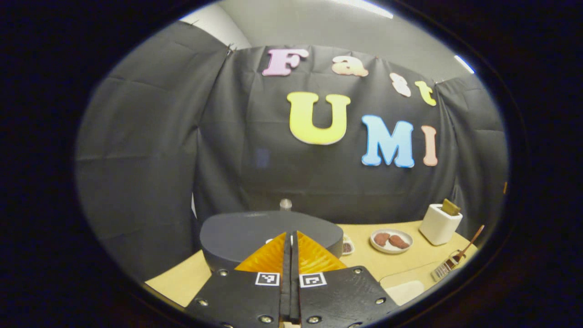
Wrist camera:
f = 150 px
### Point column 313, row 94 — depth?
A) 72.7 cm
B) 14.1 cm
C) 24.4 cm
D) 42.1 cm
A)

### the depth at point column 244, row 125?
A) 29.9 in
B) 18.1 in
A)

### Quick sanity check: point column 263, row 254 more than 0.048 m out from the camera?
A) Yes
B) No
A)

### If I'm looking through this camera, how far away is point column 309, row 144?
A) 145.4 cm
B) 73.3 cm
B)

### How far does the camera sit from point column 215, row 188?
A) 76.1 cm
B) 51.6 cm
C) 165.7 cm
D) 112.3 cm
A)

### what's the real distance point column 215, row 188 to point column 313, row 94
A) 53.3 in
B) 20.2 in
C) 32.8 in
C)

